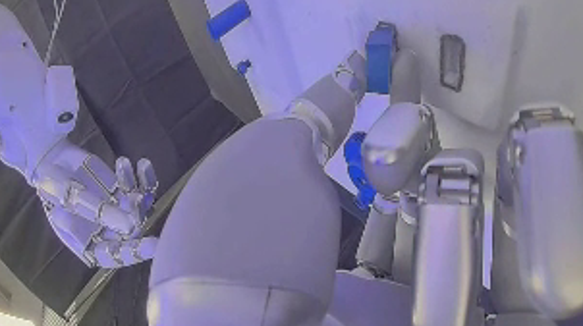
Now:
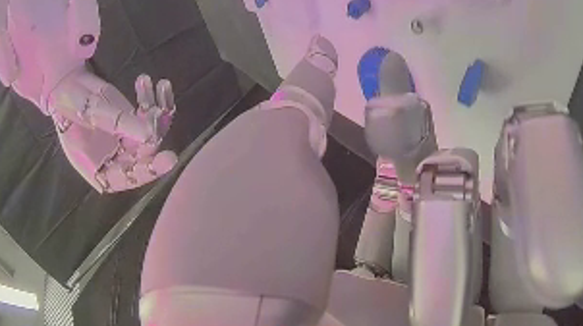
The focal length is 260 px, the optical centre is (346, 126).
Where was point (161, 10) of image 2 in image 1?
[152, 42]
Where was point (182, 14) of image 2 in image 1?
[173, 45]
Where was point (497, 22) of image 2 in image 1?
[489, 139]
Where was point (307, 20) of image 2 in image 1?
[291, 96]
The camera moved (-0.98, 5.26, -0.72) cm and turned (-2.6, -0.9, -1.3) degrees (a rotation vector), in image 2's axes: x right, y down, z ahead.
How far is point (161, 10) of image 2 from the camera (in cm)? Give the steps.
Same point in image 1: (152, 42)
Lens distortion: too large to triangulate
Depth ≈ 91.7 cm
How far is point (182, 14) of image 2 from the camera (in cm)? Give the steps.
Same point in image 1: (173, 45)
Lens distortion: too large to triangulate
Depth ≈ 100.2 cm
